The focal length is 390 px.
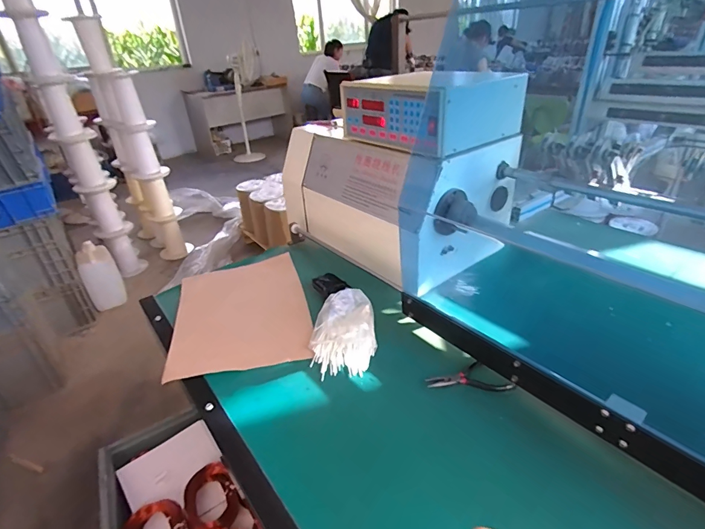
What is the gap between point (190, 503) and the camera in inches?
38.88

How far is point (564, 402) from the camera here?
1.633 ft

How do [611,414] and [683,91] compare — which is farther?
[683,91]

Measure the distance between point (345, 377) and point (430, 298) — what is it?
25.6cm

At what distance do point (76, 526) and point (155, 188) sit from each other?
1953 millimetres

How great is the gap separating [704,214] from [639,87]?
573 millimetres

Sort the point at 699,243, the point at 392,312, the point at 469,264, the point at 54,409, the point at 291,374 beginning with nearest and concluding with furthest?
the point at 291,374 → the point at 392,312 → the point at 469,264 → the point at 54,409 → the point at 699,243

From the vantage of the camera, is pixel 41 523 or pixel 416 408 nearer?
pixel 416 408

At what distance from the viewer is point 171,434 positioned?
3.769 ft

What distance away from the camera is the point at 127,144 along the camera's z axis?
2483mm

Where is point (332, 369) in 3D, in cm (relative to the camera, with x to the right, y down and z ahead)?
(-3.1, 16.8, 61.8)

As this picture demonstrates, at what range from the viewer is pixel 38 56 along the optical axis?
2066 millimetres

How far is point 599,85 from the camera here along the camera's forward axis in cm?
104.4

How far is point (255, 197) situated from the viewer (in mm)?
2499

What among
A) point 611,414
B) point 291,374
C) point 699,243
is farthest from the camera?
point 699,243

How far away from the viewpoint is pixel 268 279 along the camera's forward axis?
874mm

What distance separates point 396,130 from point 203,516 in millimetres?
1031

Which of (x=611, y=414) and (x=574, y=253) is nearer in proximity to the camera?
(x=611, y=414)

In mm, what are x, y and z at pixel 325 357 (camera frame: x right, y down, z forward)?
(-44, 154, 638)

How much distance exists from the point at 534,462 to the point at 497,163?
1.787 feet

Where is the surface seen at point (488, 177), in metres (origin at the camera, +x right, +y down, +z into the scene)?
(0.276, -0.175, 0.782)

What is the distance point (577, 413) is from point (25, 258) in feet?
7.115

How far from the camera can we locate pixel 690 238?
6.957 feet
